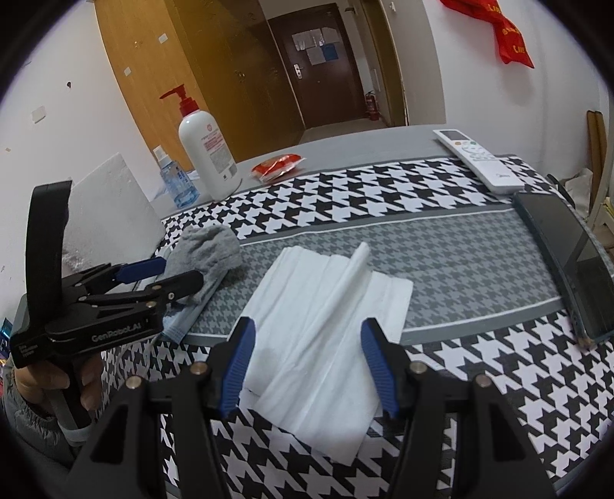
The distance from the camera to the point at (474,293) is 12.7cm.
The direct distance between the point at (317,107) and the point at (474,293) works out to 383.0cm.
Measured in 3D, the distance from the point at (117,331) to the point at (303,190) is 24.9cm.
